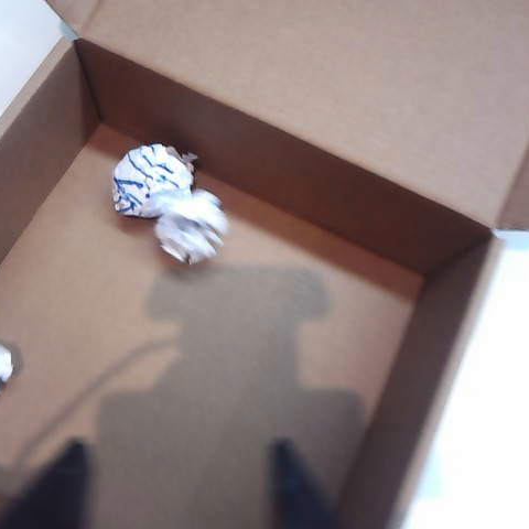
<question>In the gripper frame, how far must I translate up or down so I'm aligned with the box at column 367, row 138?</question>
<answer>Up by 16 mm</answer>
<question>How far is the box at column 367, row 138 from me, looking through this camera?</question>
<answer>210 mm</answer>
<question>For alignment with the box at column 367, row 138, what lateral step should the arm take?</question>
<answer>Right by 63 mm</answer>
